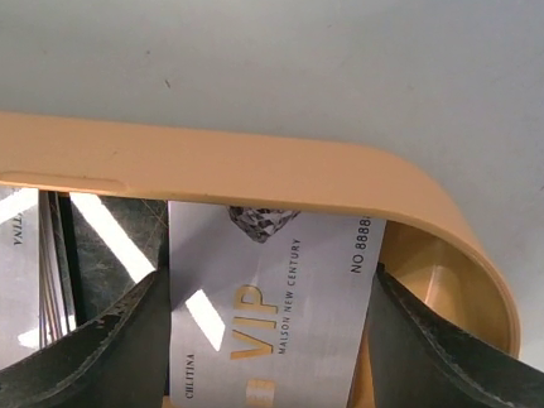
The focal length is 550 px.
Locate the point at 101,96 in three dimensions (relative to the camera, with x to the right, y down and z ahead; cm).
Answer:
(-4.3, -2.7, 13.9)

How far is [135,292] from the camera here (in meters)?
0.122

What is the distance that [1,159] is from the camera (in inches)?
4.23

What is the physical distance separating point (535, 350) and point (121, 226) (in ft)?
0.434

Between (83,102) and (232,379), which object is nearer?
(83,102)

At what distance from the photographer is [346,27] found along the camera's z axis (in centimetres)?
12.9

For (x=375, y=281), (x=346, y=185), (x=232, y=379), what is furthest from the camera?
(x=232, y=379)

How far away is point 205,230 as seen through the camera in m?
0.140

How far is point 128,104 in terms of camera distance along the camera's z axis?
0.139 m

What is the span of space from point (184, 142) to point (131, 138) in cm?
1.2

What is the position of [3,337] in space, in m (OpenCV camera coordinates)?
(-0.078, 0.039, 0.156)

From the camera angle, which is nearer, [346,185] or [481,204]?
[346,185]

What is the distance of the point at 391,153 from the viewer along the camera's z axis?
14.0 centimetres

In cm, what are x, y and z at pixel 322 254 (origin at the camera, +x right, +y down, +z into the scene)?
(1.3, 1.3, 13.8)

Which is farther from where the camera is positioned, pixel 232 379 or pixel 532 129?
pixel 232 379

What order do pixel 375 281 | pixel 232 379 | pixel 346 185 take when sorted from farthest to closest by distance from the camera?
pixel 232 379 > pixel 375 281 > pixel 346 185

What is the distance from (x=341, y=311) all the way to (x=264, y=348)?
0.086ft

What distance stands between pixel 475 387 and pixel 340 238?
65 mm

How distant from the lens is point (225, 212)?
13.7 centimetres

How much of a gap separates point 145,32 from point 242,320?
0.261 ft

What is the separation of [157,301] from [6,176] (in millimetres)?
41

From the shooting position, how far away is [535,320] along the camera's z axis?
0.540ft

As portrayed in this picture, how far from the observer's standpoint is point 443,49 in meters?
0.130
